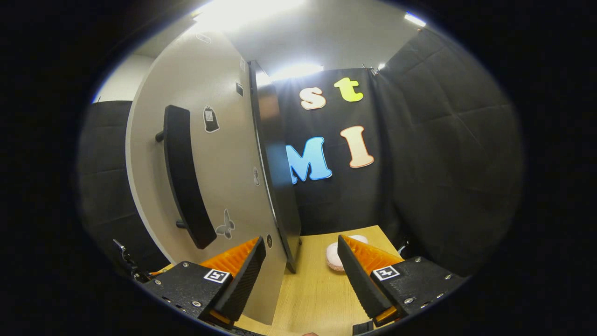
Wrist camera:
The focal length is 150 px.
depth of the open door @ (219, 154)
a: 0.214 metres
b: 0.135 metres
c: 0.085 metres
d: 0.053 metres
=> a
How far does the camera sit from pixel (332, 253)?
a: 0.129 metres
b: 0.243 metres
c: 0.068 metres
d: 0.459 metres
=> d
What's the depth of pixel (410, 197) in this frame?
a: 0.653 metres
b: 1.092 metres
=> a
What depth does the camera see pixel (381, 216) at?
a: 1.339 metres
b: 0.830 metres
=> b
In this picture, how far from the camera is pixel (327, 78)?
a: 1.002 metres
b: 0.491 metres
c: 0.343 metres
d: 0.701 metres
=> a
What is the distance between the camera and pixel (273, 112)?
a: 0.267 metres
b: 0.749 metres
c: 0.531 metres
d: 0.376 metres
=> c
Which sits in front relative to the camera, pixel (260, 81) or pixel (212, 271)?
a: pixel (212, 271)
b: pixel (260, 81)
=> a
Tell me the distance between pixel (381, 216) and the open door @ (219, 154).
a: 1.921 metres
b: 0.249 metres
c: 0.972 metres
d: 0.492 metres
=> c
